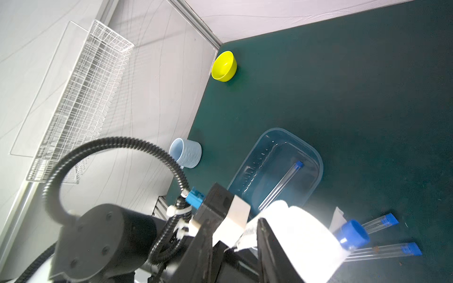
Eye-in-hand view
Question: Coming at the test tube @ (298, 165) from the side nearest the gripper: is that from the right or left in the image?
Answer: Left.

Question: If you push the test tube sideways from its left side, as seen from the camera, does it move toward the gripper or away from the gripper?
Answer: Away from the gripper.

